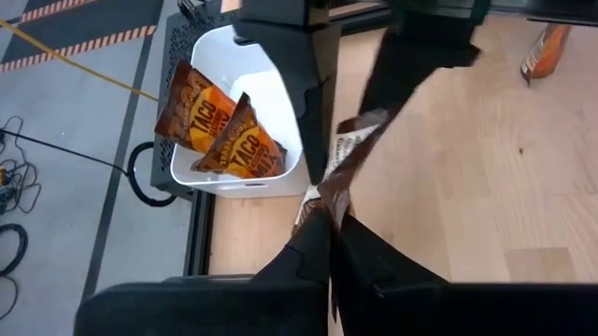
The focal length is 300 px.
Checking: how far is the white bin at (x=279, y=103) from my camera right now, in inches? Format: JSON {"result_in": 15}
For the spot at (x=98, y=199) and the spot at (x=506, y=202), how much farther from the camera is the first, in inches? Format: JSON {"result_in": 50}
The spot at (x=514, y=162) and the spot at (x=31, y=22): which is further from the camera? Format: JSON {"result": "spot at (x=31, y=22)"}
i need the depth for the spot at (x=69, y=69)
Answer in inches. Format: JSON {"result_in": 80}
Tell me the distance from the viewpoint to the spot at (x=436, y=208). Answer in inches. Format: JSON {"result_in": 12}
